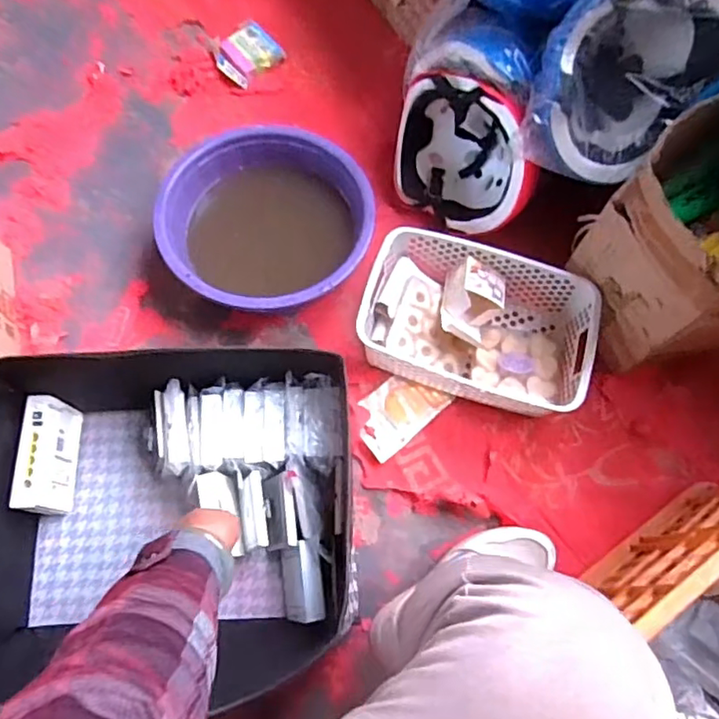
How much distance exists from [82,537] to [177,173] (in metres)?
0.497

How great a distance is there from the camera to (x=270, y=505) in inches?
27.66

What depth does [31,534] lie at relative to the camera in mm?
747

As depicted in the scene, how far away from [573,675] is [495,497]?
506mm

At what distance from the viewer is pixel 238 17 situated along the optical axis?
108.7cm

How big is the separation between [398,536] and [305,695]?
0.212 meters

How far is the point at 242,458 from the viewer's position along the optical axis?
2.277 feet

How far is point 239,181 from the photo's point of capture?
0.897 m

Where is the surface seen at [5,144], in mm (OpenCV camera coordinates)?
(-578, -350, 953)

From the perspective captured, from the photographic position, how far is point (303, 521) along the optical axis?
66.5 centimetres

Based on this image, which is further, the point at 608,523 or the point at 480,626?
the point at 608,523

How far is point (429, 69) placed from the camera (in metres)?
0.811

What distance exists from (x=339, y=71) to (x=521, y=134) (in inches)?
19.07

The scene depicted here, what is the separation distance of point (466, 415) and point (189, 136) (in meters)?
0.654

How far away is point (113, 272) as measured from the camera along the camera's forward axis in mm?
890

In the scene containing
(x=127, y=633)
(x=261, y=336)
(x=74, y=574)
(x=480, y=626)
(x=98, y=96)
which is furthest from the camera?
(x=98, y=96)

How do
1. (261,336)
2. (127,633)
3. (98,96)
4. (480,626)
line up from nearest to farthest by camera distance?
1. (480,626)
2. (127,633)
3. (261,336)
4. (98,96)

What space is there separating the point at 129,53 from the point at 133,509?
2.620 feet

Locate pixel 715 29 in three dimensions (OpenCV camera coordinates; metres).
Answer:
(0.410, -0.380, 0.672)

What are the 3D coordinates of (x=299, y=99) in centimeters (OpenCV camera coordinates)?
(-10.6, -45.8, 102.8)

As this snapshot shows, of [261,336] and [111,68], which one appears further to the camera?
[111,68]

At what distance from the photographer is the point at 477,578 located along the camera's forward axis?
34.6 centimetres
